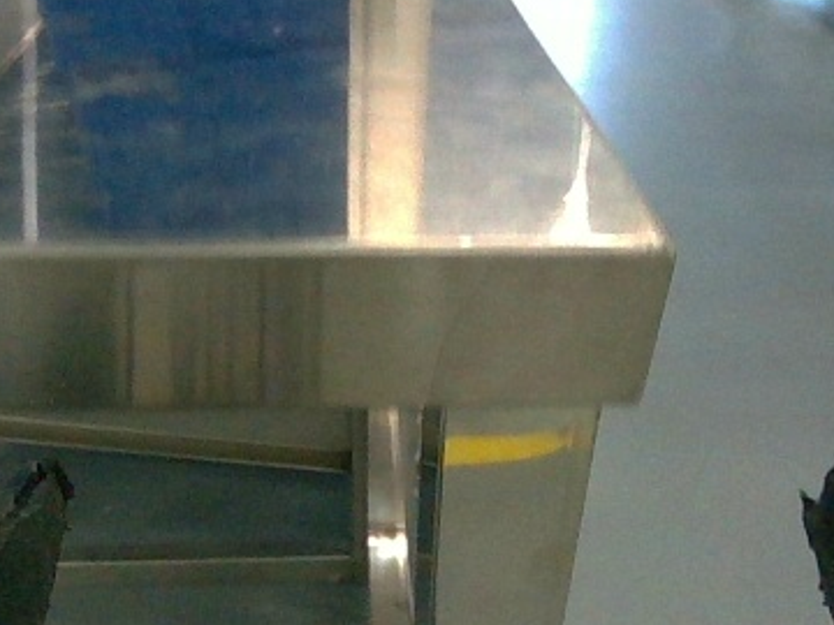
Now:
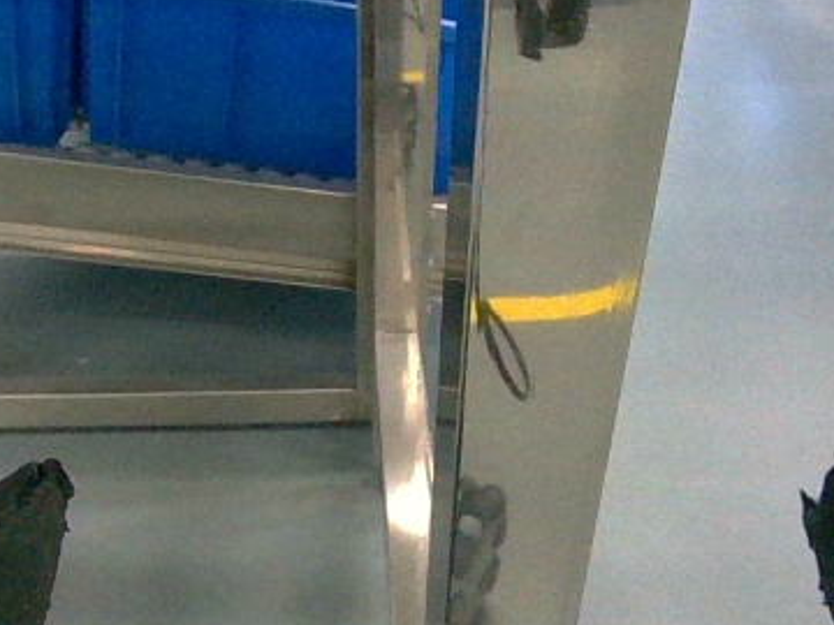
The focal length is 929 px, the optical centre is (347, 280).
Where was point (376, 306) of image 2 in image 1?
[369, 512]
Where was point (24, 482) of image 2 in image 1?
on the gripper
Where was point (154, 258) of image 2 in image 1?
[174, 446]
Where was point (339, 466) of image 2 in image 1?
[337, 621]
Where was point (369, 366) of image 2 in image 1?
[364, 546]
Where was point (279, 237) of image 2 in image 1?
[284, 431]
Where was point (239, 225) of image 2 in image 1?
[250, 422]
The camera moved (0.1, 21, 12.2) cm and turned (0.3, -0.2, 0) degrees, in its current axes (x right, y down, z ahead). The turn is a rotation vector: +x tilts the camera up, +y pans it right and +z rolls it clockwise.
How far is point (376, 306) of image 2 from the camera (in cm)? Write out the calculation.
In image 1: (369, 512)
Lens distortion: small
Without the rotation = (369, 512) rotated by (-0.3, 0.2, 0) degrees = (372, 517)
Shift in y = 517 - 306 = 211 px
Pixels from centre = 517 - 280 = 237 px
Depth = (focal length * move down - pixels from centre * move ahead) / shift = (929 * 21 - 237 * 12.2) / 211 = (19509 - 2891.4) / 211 = 16617.6 / 211 = 78.8 cm
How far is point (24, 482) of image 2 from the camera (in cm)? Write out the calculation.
In image 1: it moves with the camera, so can't triangulate
Depth by eye: about 9.6 cm
